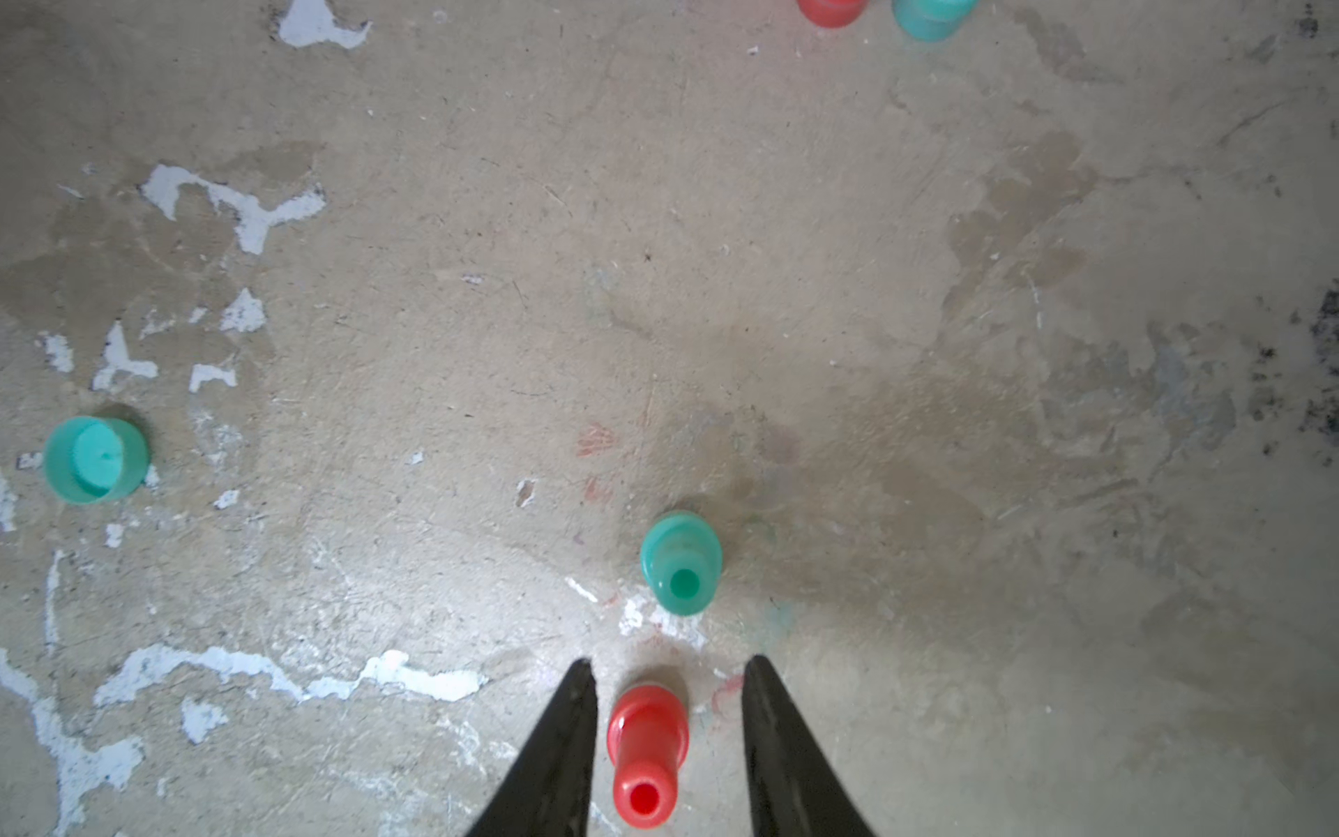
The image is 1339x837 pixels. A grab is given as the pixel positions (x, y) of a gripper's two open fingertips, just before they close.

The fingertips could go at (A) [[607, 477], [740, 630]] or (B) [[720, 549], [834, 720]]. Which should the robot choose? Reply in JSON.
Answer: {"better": "A", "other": "finger_hits_object"}

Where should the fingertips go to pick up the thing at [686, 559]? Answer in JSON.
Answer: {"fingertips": [[607, 564], [753, 534]]}

